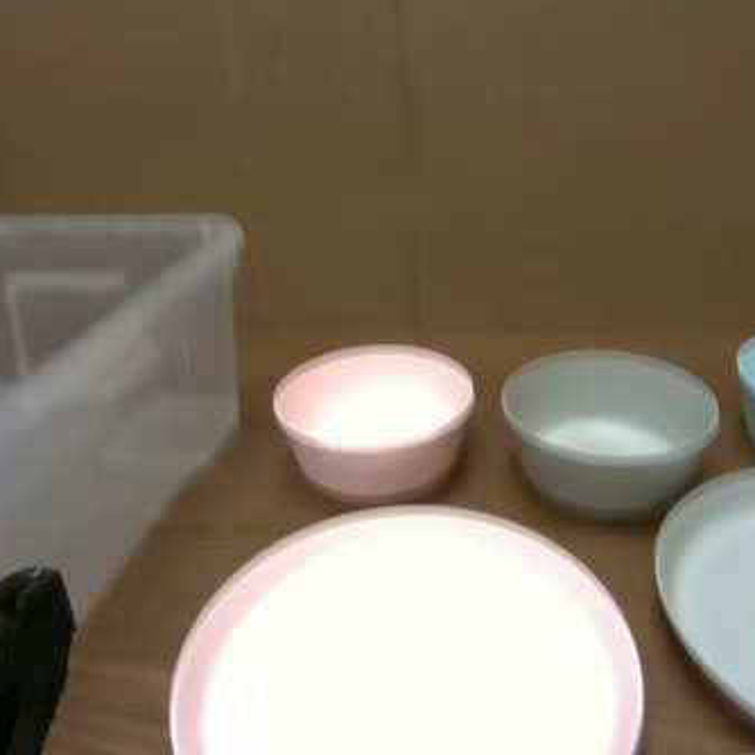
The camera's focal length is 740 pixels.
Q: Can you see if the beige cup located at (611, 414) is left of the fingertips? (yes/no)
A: No
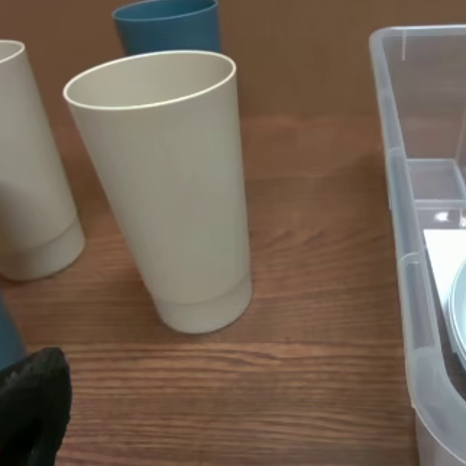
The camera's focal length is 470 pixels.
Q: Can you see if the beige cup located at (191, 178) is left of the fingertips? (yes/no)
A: Yes
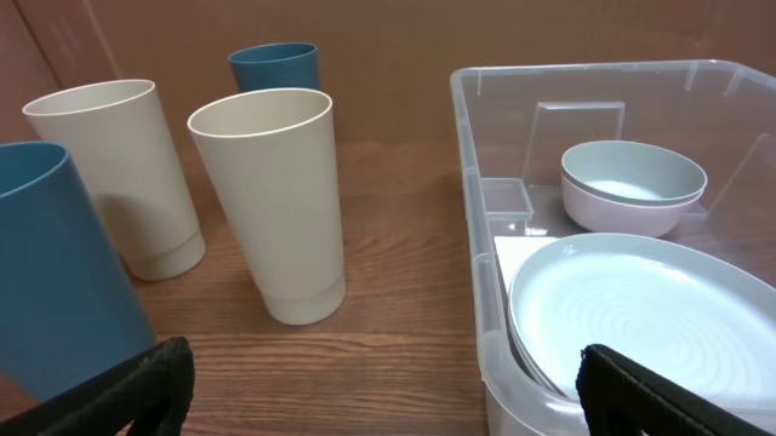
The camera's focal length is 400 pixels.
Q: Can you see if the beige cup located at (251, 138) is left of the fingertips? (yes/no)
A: Yes
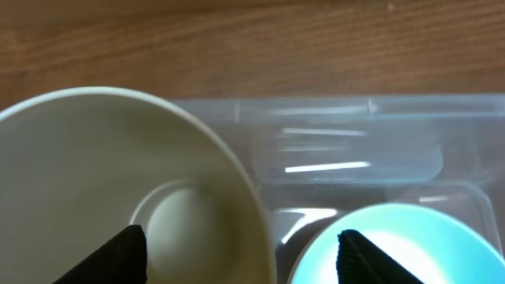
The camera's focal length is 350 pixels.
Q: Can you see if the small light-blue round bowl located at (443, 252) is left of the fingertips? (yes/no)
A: No
